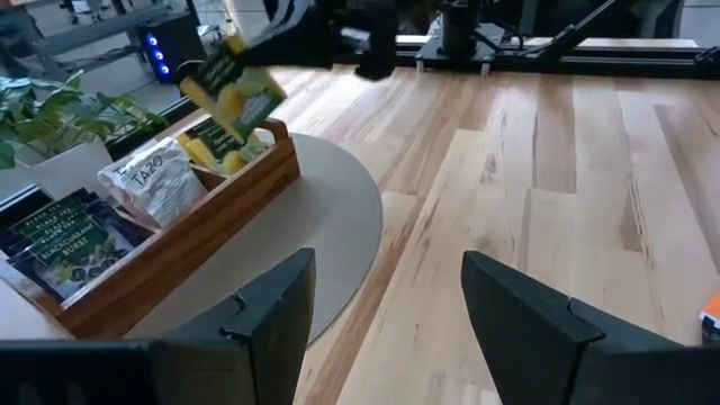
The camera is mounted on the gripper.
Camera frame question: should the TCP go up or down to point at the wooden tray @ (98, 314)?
down
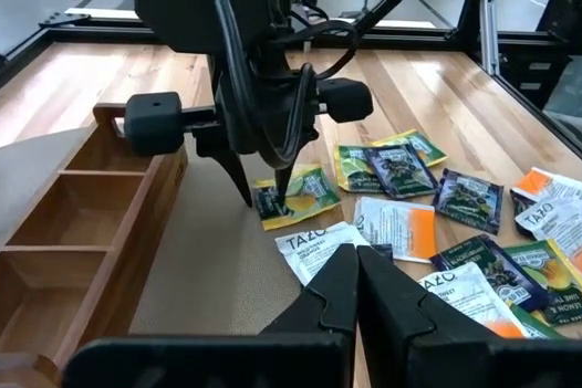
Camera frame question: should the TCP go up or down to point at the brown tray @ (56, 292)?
down
